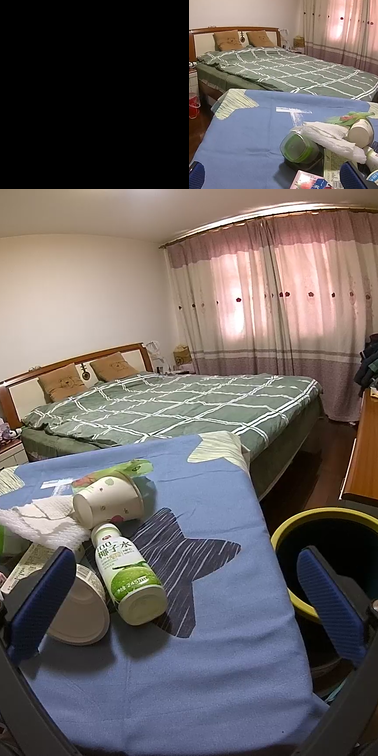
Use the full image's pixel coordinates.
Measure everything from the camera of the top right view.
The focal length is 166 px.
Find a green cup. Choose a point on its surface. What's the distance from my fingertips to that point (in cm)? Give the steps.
Where the fingertips would meet: at (269, 161), depth ≈ 13.1 cm
Green cup: at (298, 147), depth ≈ 29.1 cm
Ahead = object depth - fingertip depth = 29.1 - 13.1 = 16.0 cm
Right of the fingertips ≈ 5.2 cm
Down from the fingertips ≈ 1.7 cm
Total distance = √(ahead² + right² + down²) = √(16.0² + 5.2² + 1.7²) = 16.9 cm
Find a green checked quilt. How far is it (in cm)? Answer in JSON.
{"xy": [287, 70], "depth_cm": 172.3}
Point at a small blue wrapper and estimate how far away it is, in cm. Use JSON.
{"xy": [316, 187], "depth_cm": 23.1}
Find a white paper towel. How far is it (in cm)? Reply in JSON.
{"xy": [330, 139], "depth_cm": 32.0}
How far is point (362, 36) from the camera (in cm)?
248.3
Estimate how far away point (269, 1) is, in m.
2.59
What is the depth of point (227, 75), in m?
1.61
